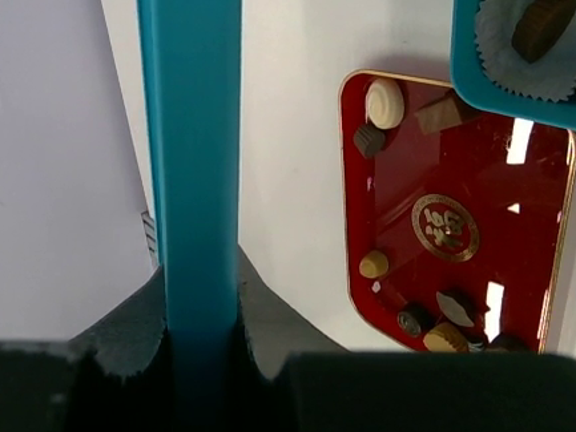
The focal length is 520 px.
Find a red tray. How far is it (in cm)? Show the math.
Pixel: (452, 174)
Endpoints: (346, 203), (562, 234)
Apparent span = √((562 - 346)² + (234 - 203)²) = 218 px
Actual span ≈ 16.2 cm
Distance = focal length · actual span / apparent span = 520 · 16.2 / 218 = 38.6 cm
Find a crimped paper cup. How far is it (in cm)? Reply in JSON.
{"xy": [548, 80], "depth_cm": 27.1}
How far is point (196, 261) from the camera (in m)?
0.078
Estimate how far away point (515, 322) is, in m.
0.366
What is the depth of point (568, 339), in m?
0.340
